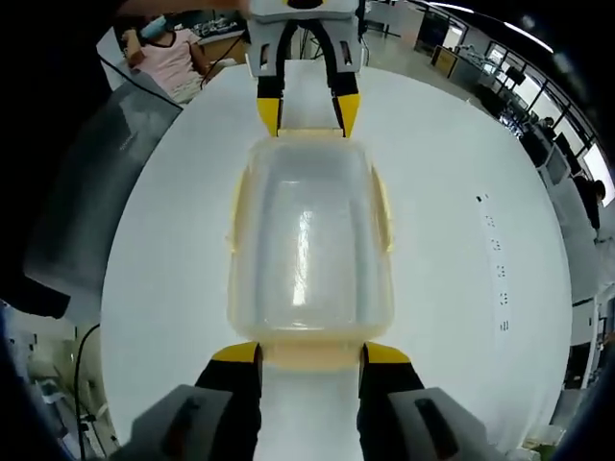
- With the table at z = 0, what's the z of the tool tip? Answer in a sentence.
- I'd estimate 2.3in.
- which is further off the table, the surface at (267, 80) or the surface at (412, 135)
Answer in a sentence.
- The surface at (267, 80) is higher.
